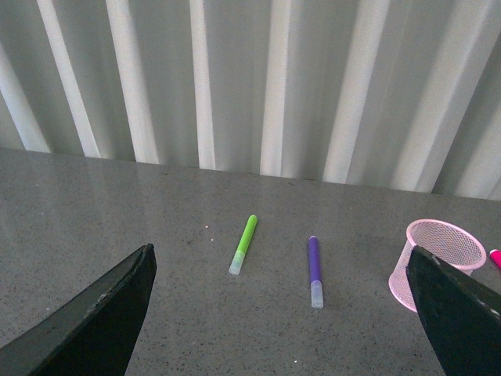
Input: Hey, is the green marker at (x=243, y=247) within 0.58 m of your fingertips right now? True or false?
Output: True
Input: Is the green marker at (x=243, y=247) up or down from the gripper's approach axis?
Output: Down
